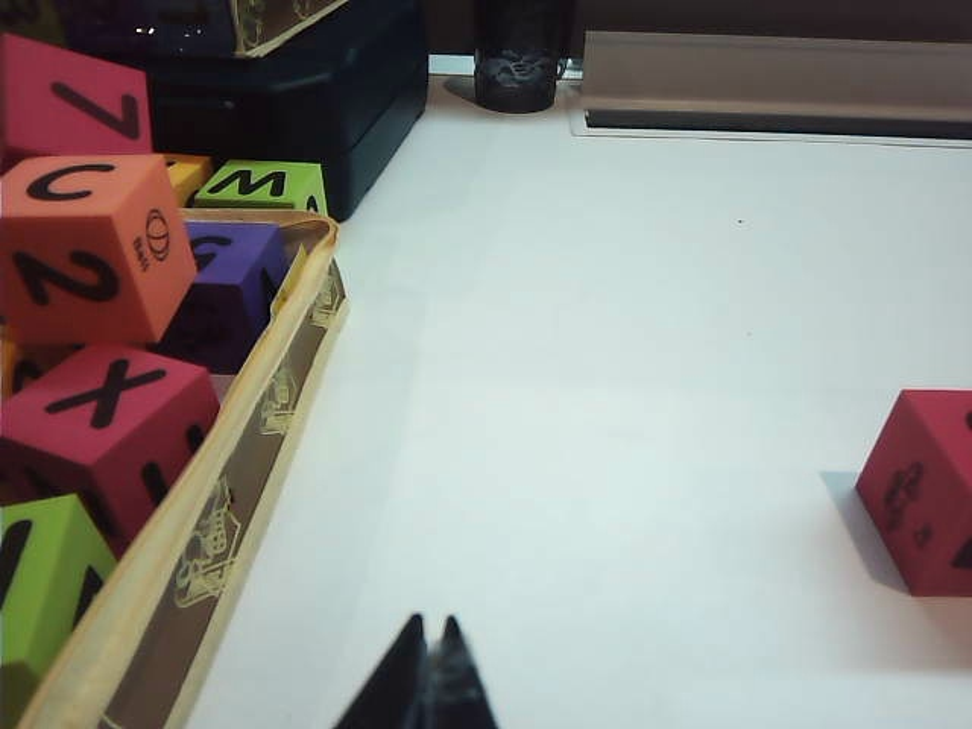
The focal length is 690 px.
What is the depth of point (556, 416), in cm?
30.3
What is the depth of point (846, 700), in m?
0.207
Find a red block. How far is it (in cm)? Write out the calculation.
Pixel: (916, 477)
Edges: (914, 391), (914, 593)
Size in the image = 593 − 391 = 202 px
Real size ≈ 6.8 cm
Depth = focal length × real size ÷ size in the image = 690 × 6.8 ÷ 202 = 23.2 cm
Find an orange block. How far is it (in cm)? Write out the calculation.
Pixel: (96, 254)
Edges: (97, 157), (97, 340)
Size in the image = 340 − 157 = 183 px
Real size ≈ 6.6 cm
Depth = focal length × real size ÷ size in the image = 690 × 6.6 ÷ 183 = 24.9 cm
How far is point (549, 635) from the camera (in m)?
0.222
